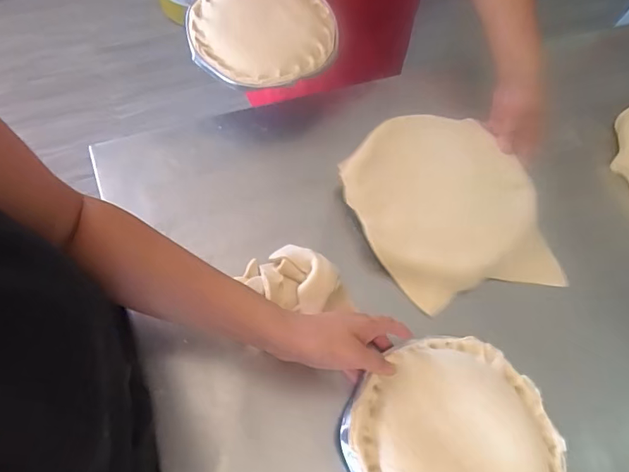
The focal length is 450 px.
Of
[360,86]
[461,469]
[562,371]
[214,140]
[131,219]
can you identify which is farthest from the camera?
[360,86]

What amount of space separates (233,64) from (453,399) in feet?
1.469

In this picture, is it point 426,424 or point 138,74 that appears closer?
point 426,424

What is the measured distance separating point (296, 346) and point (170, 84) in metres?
1.572

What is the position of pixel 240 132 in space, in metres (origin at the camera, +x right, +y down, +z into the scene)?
(-0.102, -0.140, 0.594)

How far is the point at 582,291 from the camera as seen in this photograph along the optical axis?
1.841ft

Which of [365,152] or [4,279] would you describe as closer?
[4,279]

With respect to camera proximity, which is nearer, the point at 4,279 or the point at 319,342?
the point at 4,279

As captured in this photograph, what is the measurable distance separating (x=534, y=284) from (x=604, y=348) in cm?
9.6

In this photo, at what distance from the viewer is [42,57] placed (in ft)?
6.077

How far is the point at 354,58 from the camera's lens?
2.988 ft

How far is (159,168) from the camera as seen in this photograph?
21.19 inches

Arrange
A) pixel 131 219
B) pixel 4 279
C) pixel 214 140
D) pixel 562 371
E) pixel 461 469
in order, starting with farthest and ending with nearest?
1. pixel 214 140
2. pixel 562 371
3. pixel 461 469
4. pixel 131 219
5. pixel 4 279

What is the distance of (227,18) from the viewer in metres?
0.572

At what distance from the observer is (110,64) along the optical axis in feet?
5.864

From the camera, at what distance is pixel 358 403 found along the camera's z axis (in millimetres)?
431

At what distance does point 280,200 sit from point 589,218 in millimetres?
395

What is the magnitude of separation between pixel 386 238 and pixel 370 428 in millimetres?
196

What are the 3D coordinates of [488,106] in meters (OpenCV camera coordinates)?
(0.222, -0.169, 0.602)

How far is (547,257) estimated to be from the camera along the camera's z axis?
0.549 meters

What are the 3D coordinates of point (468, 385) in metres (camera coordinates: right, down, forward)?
(0.143, 0.141, 0.453)

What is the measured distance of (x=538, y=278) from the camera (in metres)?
0.546

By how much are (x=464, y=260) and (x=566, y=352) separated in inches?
5.92
